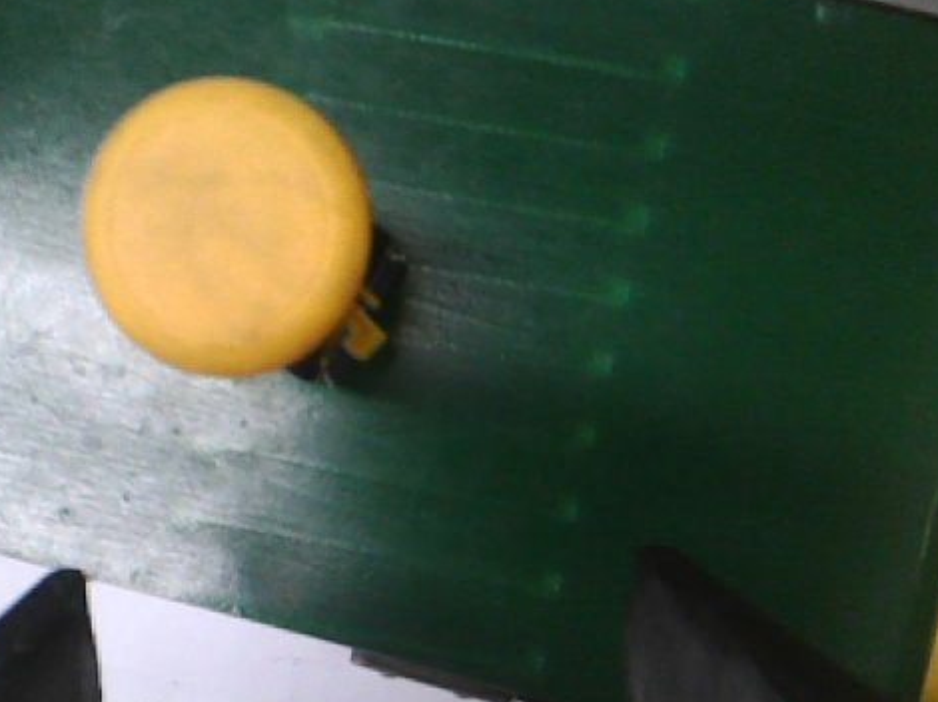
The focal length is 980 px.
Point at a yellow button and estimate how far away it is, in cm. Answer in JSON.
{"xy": [226, 204], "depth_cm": 12.9}
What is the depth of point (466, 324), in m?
0.199
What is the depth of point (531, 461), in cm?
19.8
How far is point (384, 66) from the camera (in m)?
0.201
